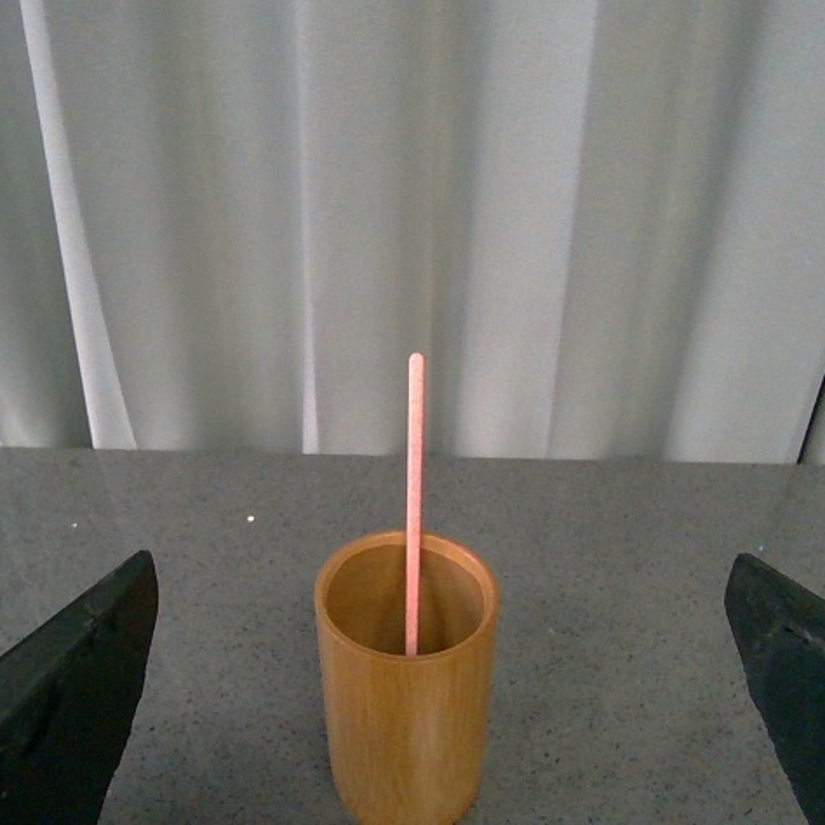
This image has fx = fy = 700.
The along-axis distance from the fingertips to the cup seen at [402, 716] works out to 11.6 centimetres.
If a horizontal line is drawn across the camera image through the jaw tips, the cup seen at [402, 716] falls below it.
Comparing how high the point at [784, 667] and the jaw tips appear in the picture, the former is lower.
